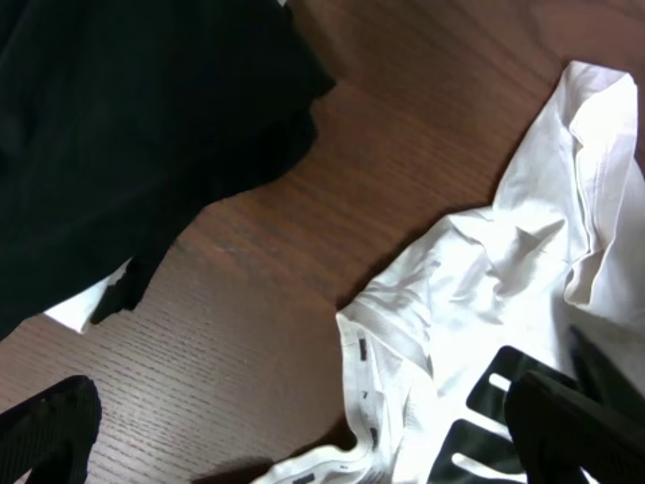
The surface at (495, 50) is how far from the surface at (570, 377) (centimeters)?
roughly 22.7 cm

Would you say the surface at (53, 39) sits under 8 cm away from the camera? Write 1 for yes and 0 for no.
0

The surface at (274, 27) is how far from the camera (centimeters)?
roughly 19.5 cm

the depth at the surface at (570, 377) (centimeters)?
roughly 29.9 cm

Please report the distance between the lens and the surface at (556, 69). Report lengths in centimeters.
roughly 30.8 cm

